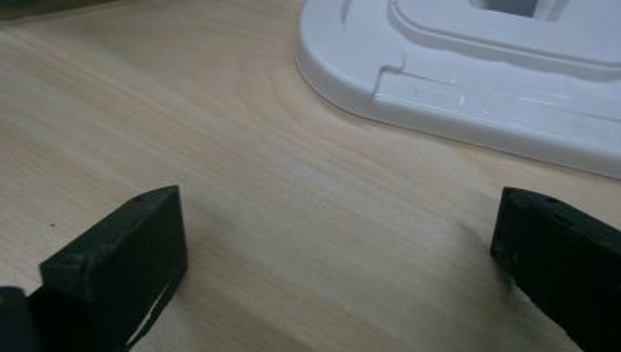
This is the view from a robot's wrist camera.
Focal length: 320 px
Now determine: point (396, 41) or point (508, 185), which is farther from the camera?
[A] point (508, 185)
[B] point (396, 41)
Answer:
[B]
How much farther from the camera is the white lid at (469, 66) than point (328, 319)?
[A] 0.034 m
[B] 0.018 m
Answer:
[A]
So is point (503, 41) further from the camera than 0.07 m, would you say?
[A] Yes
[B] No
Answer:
[A]
